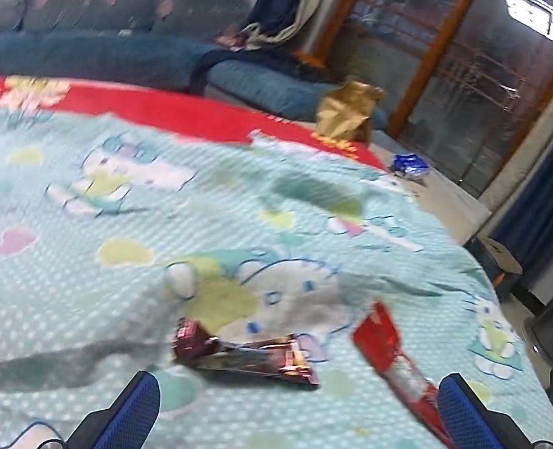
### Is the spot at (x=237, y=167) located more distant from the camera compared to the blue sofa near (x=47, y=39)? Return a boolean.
false

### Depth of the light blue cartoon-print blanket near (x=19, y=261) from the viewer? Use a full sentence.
From the viewpoint of this photo, the light blue cartoon-print blanket near (x=19, y=261) is 0.16 m away.

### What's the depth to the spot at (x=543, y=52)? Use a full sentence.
The spot at (x=543, y=52) appears at a camera distance of 1.60 m.

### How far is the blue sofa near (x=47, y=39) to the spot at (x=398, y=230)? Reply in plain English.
Straight-line distance, the blue sofa near (x=47, y=39) to the spot at (x=398, y=230): 1.91 m.

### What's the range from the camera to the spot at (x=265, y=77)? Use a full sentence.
In camera coordinates, the spot at (x=265, y=77) has a depth of 1.69 m.

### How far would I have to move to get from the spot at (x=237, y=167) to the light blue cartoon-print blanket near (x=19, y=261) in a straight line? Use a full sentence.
Taking depth into account, the spot at (x=237, y=167) and the light blue cartoon-print blanket near (x=19, y=261) are 0.20 m apart.

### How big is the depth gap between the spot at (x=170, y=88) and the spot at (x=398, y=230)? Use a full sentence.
Taking the spot at (x=398, y=230) as the reference, the spot at (x=170, y=88) is farther away by 1.46 m.

